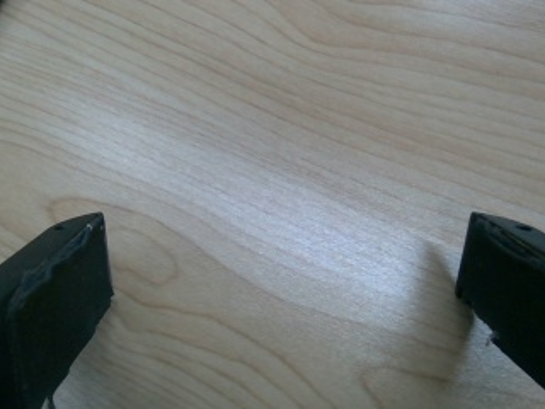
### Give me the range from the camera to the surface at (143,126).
I'd estimate 12.0 cm.

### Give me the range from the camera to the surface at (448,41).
I'd estimate 13.6 cm.

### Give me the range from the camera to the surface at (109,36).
I'd estimate 13.4 cm.

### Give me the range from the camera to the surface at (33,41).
I'd estimate 13.3 cm.

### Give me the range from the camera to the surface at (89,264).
I'd estimate 7.5 cm.

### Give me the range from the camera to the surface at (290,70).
I'd estimate 13.0 cm.

